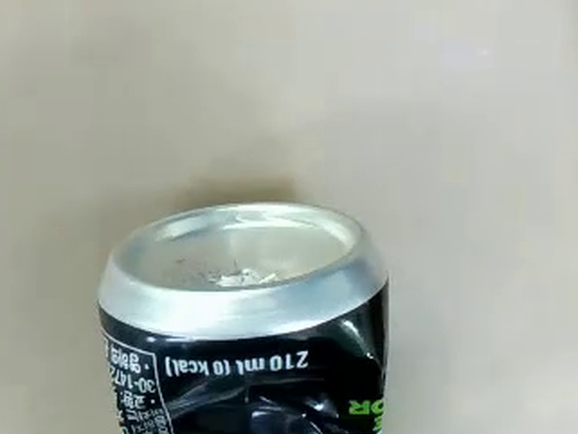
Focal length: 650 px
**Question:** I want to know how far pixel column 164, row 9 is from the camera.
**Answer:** roughly 12.6 cm

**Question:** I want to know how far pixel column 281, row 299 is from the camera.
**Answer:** roughly 9.8 cm

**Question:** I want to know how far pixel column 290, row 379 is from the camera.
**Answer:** roughly 9.8 cm

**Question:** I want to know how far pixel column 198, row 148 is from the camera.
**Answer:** roughly 13.5 cm

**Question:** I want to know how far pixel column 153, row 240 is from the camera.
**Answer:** roughly 11.8 cm

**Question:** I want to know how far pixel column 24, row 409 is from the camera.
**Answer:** roughly 13.5 cm

